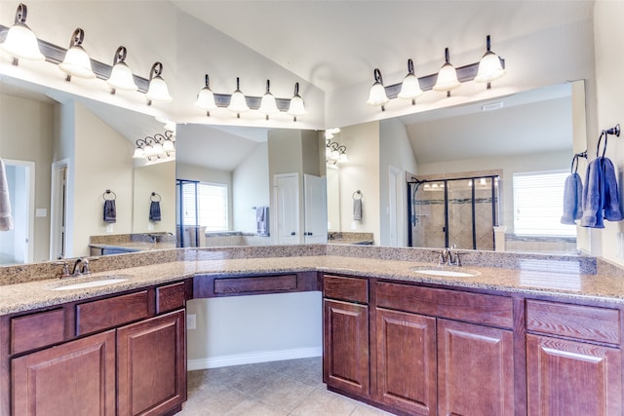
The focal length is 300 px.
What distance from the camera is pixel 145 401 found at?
5.38 feet

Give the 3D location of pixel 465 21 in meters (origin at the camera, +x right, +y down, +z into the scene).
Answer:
(1.03, -1.25, 2.03)

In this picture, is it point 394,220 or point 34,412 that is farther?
point 394,220

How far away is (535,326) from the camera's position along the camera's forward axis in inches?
55.4

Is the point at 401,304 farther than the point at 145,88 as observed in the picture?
No

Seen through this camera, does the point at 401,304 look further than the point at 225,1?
No

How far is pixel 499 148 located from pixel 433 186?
50cm

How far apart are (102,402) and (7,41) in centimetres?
191

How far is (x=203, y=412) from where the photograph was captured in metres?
1.86

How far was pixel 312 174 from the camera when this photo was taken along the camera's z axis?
8.95ft

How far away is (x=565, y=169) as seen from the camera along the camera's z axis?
6.15ft

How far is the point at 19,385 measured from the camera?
1223mm

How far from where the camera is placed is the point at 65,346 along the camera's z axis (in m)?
1.35

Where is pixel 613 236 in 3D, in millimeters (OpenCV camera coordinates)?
(1588, 149, 1589)

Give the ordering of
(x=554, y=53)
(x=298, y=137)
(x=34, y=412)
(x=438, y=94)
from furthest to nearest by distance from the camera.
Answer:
1. (x=298, y=137)
2. (x=438, y=94)
3. (x=554, y=53)
4. (x=34, y=412)

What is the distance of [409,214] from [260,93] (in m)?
1.63

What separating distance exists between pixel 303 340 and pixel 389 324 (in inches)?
42.4

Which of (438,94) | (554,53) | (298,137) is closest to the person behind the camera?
(554,53)

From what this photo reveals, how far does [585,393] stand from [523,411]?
0.91 ft

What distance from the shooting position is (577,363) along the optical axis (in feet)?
4.33

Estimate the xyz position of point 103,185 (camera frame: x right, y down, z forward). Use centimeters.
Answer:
(-141, -15, 204)

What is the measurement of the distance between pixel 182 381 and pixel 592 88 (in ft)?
9.93

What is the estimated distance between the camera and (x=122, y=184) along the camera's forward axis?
2.13 m
